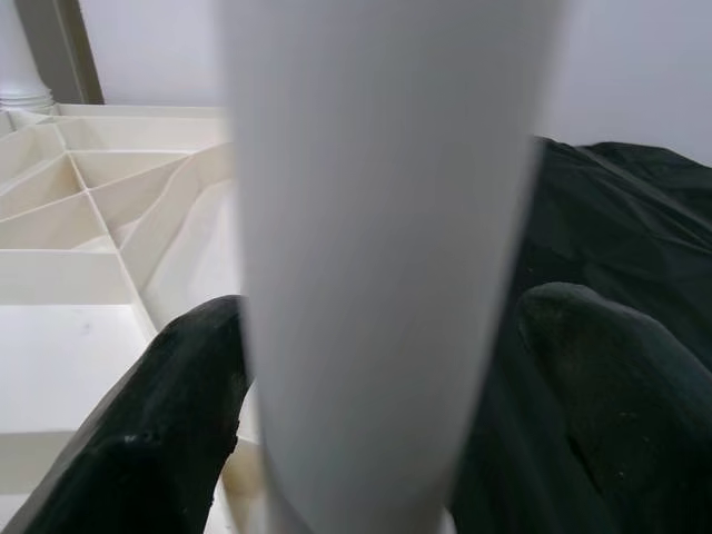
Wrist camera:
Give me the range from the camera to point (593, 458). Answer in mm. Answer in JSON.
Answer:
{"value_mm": 68}
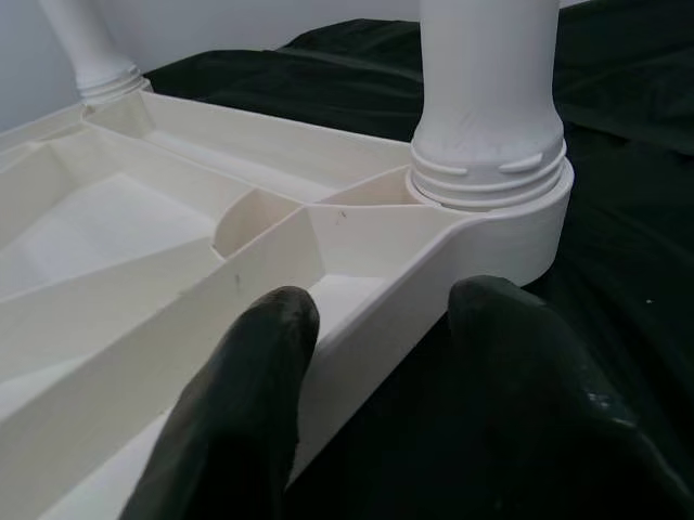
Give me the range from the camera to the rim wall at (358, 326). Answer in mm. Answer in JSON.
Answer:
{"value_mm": 103}
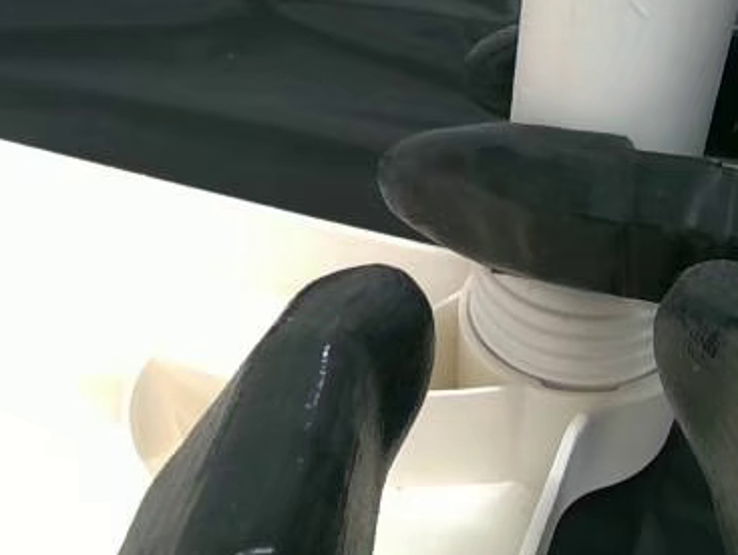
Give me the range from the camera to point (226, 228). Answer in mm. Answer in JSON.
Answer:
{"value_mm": 221}
